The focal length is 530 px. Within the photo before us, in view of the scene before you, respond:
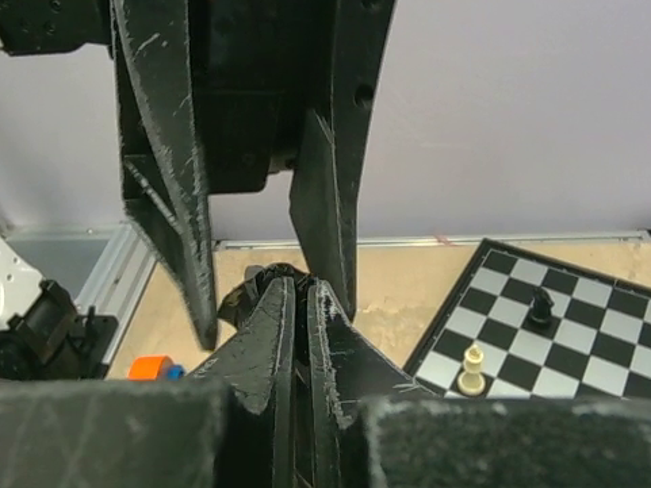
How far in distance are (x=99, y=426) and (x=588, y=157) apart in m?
0.750

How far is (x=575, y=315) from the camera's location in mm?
589

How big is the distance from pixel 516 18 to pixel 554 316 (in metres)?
0.328

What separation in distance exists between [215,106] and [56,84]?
0.603 metres

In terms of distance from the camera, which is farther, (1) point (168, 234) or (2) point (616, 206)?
(2) point (616, 206)

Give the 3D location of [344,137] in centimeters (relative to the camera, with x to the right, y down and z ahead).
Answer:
(0.6, -3.6, 17.7)

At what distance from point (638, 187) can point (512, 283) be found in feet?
0.790

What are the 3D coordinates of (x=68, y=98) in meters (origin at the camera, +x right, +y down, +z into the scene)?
(-0.342, -0.194, 0.687)

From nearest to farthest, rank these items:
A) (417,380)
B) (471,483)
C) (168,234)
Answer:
(471,483) < (168,234) < (417,380)

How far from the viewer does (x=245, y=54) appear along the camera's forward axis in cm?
17.7

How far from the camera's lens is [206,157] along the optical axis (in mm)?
201

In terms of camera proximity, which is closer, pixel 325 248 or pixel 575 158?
pixel 325 248

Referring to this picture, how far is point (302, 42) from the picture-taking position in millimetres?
182

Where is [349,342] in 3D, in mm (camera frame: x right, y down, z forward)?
(4, 18, 98)

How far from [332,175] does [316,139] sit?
0.060 ft

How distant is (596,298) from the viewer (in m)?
0.604

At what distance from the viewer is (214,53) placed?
6.76 inches

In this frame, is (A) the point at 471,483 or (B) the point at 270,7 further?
(B) the point at 270,7

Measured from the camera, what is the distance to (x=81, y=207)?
0.819 m

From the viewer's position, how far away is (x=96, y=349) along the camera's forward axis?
63.3 centimetres

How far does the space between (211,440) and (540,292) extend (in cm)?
58.7

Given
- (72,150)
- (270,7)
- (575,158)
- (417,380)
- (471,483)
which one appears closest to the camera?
(471,483)

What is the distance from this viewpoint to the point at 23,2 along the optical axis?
9.58 inches
